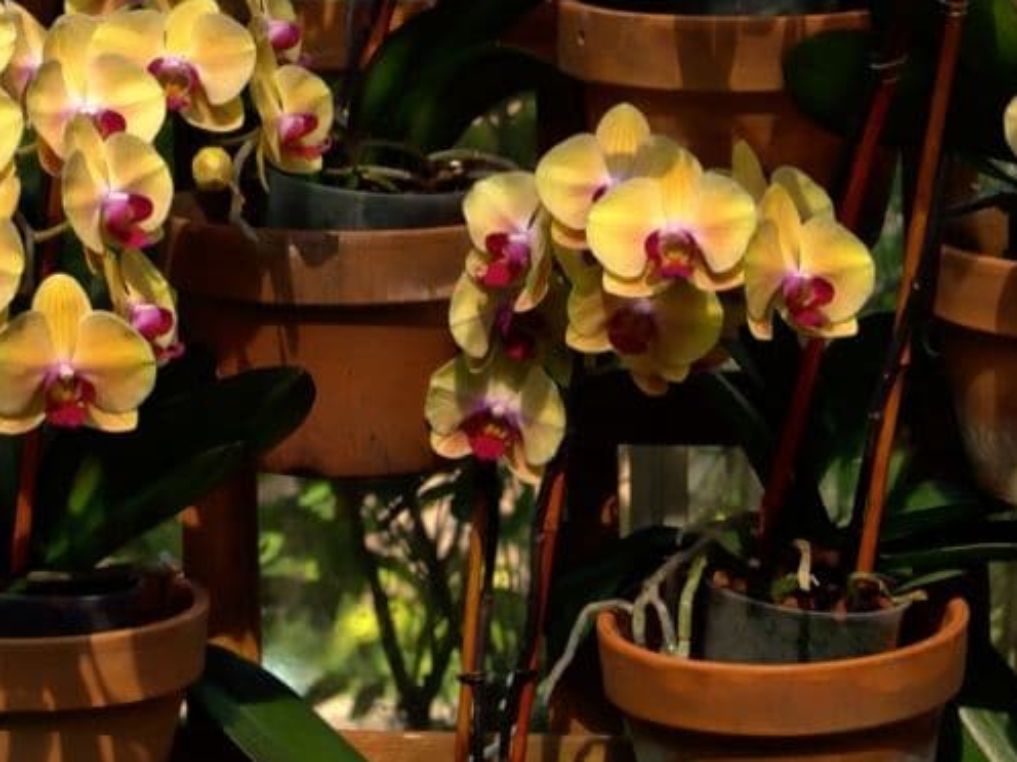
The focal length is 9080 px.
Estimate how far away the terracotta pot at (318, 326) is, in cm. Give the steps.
Edge pixels: (171, 263), (463, 263)
Real span ≈ 14.0 cm
Span in pixels = 463 − 171 = 292 px
Depth = focal length × real span ÷ span in pixels = 9080 × 14.0 ÷ 292 = 435.3 cm
